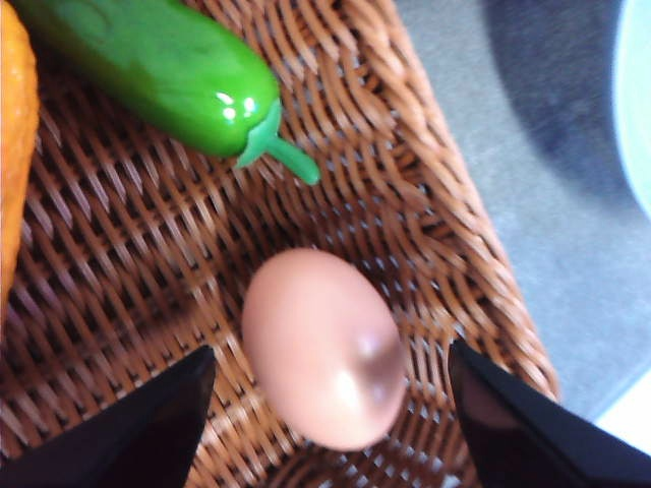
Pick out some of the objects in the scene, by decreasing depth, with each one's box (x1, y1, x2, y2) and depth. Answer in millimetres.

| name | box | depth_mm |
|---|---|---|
| brown wicker basket | [0, 0, 556, 487] | 141 |
| brown egg | [242, 249, 405, 450] | 124 |
| green chili pepper | [12, 0, 319, 184] | 111 |
| orange vegetable | [0, 1, 39, 323] | 100 |

